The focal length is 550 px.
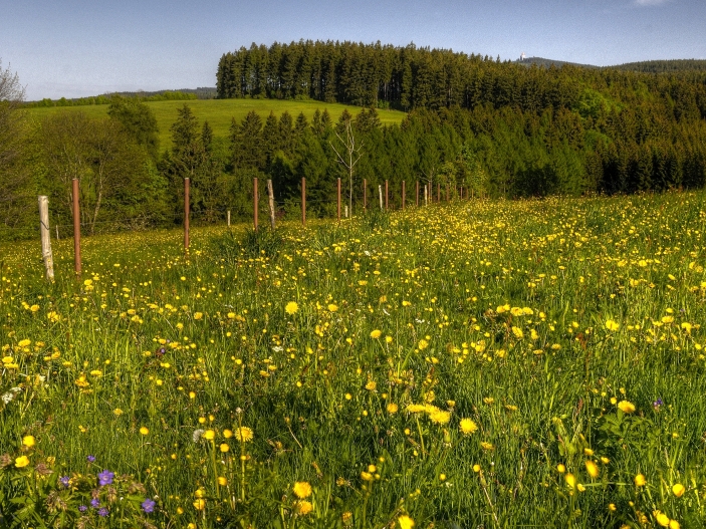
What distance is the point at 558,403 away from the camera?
3.20 m

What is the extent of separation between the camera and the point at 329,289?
240 inches

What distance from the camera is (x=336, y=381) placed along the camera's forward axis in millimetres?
3440

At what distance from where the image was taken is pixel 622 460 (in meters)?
2.65

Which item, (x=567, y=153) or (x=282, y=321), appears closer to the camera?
(x=282, y=321)

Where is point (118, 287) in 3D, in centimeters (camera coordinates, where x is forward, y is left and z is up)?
(699, 303, -30)

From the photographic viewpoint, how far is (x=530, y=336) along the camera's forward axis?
4182 millimetres

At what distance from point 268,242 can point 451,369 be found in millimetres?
6539

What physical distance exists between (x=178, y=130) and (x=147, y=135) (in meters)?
8.79

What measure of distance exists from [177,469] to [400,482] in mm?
953

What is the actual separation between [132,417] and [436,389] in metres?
1.75

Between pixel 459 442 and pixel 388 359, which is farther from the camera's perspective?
pixel 388 359

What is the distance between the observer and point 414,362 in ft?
12.5

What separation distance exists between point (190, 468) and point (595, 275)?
17.7 feet

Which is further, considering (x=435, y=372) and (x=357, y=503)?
(x=435, y=372)

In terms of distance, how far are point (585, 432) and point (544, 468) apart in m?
0.53

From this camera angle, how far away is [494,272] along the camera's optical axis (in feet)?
23.9

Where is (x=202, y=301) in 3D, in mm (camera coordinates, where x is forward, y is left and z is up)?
(5956, 1648, -404)

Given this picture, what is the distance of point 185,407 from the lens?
319 cm

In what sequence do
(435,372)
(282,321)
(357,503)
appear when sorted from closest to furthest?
(357,503)
(435,372)
(282,321)

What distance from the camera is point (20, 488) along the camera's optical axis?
2.10m

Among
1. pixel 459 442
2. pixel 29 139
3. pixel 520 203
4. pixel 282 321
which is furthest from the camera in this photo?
pixel 29 139

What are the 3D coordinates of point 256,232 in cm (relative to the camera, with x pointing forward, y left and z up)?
(997, 177, 59)
